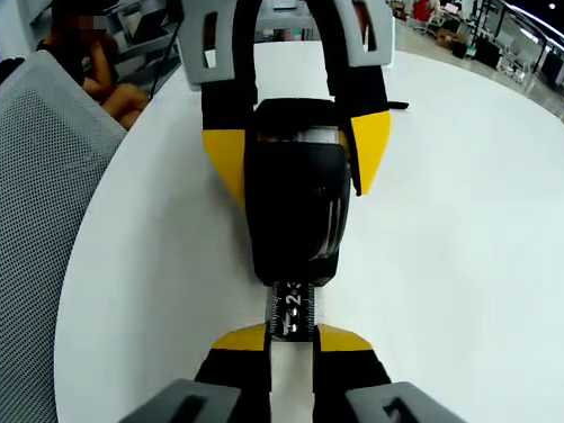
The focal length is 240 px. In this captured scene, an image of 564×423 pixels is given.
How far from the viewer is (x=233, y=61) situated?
0.089 meters

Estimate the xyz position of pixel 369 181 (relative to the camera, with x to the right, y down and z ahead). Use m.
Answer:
(0.046, -0.016, 0.120)

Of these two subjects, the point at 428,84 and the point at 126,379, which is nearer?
the point at 126,379

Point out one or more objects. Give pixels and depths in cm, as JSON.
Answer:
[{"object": "case", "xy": [296, 201], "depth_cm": 9.0}, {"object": "printed blade", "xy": [291, 308], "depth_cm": 11.9}]

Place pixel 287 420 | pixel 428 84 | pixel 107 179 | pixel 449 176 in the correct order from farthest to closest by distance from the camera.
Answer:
pixel 428 84
pixel 107 179
pixel 449 176
pixel 287 420

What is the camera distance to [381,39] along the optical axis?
79 millimetres

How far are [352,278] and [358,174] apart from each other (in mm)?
63

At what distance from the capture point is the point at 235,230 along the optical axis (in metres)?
0.159

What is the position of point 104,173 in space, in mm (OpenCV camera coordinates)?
(-214, -46, 225)

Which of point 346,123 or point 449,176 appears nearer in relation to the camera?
point 346,123

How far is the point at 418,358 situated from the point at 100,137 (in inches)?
14.48

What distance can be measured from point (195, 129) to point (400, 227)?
0.211 m

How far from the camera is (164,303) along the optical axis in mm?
132

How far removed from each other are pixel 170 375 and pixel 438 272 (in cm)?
18.5

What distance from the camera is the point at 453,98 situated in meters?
0.262

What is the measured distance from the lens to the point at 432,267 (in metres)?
0.135

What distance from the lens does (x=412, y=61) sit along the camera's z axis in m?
0.335

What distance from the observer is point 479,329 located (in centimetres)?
10.5
